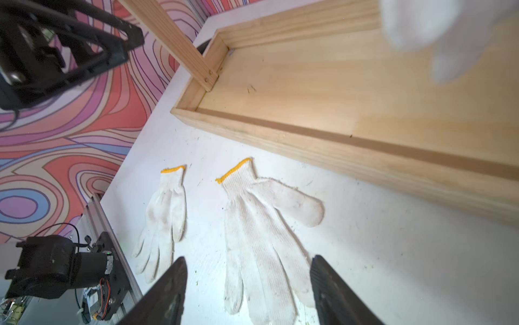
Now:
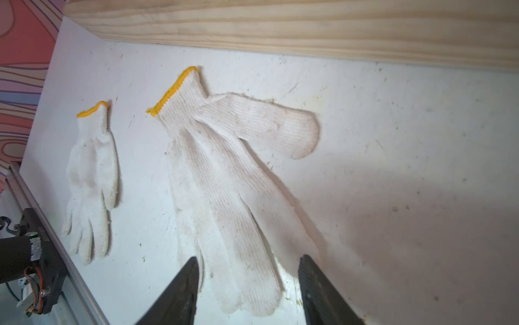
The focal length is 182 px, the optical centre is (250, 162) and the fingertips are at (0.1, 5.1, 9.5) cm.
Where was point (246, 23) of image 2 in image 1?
[285, 148]
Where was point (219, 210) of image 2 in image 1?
[258, 253]
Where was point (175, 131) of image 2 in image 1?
[232, 196]
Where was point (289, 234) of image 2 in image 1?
[302, 274]
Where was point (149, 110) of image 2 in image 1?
[217, 179]
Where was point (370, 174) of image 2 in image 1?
[352, 243]
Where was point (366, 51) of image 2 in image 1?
[350, 173]
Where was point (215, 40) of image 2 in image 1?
[264, 147]
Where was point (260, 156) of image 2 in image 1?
[287, 221]
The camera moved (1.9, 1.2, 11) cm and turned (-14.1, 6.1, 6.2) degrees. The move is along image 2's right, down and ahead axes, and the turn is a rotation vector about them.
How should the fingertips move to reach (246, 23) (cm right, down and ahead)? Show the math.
In image 1: (285, 148)
Lens distortion: small, but non-square pixels can throw off triangulation
Depth by eye ≈ 13.4 cm
Right of the camera ≈ -0.3 cm
Down from the camera ≈ -9.5 cm
Offset = (right, down, depth) - fingertips = (-0.3, -9.5, 13.4) - (0.1, 5.1, 9.5) = (-0.4, -14.6, 3.9) cm
Is that point where the fingertips would close? no
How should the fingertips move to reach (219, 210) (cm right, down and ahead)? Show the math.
In image 1: (258, 253)
Lens distortion: small
Corrected for the turn = (258, 253) rotated by (14.1, -6.1, -6.2) degrees = (245, 202)
Parallax in x = 245 - 219 = 26 px
Pixels from centre = 245 - 250 = -5 px
Depth = (focal length * move right - pixels from centre * move ahead) / parallax = (182 * 1.9 - (-5) * 11) / 26 = (345.8 - (-55)) / 26 = 400.8 / 26 = 15.4 cm
Right of the camera ≈ -2.6 cm
Down from the camera ≈ 3.8 cm
Offset = (right, down, depth) - fingertips = (-2.6, 3.8, 15.4) - (0.1, 5.1, 9.5) = (-2.7, -1.3, 5.9) cm
Is that point where the fingertips would close? no
